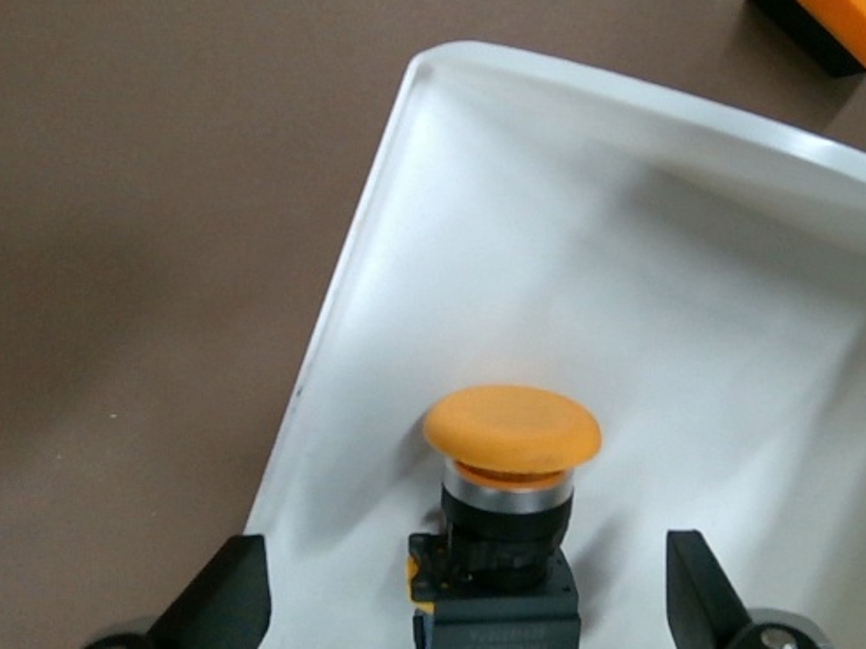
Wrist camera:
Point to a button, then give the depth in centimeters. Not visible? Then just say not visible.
(508, 530), 14.9 cm

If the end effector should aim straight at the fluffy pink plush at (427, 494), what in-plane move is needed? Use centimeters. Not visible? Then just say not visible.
not visible

